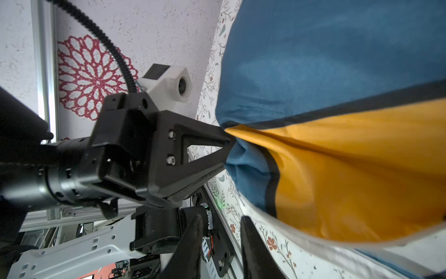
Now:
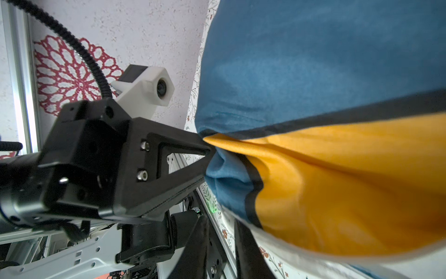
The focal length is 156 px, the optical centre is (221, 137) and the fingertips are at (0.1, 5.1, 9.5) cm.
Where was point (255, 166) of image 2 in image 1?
[273, 155]
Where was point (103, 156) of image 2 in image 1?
[138, 141]
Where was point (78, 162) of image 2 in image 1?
[122, 144]
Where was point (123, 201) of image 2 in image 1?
[156, 181]
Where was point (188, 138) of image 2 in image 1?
[209, 130]
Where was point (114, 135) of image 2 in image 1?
[147, 124]
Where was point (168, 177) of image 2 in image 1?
[193, 163]
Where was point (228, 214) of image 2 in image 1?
[246, 203]
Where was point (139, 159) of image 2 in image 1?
[168, 146]
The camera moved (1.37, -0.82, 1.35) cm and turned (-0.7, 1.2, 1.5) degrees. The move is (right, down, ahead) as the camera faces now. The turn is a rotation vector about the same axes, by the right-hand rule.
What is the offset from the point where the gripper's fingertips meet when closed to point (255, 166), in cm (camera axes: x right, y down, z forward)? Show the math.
Match in image 1: (273, 155)
Lens distortion: small, but non-square pixels can throw off triangulation
Estimated depth ≈ 9.9 cm
Right of the camera ≈ 2.2 cm
Down from the camera ≈ 1.7 cm
From the fingertips = (right, down, depth) - fingertips = (2.2, 1.7, 9.9) - (0.1, 5.1, 9.5) = (2.1, -3.4, 0.4) cm
Between the fingers? no
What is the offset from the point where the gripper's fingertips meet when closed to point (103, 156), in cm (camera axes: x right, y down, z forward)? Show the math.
Match in image 1: (138, 141)
Lens distortion: small
Without the rotation = (138, 141) rotated by (0.7, -1.2, -1.5) degrees = (134, 141)
Shift in x = 134 - 103 = 31 px
Pixels from centre = 134 - 221 = -87 px
Depth = (focal length * move right - pixels from centre * move ahead) / shift = (156 * 1.37 - (-87) * 1.35) / 31 = (213.72 - (-117.45)) / 31 = 331.17 / 31 = 10.7 cm
Right of the camera = (x - centre x) * depth / focal length = (103 - 221) * 10.7 / 156 = -8.1 cm
Down from the camera = (y - centre y) * depth / focal length = (156 - 137) * 10.7 / 156 = 1.3 cm
From the fingertips = (right, down, depth) - fingertips = (-8.1, 1.3, 10.7) - (0.1, 5.1, 9.5) = (-8.2, -3.8, 1.2) cm
Between the fingers? no
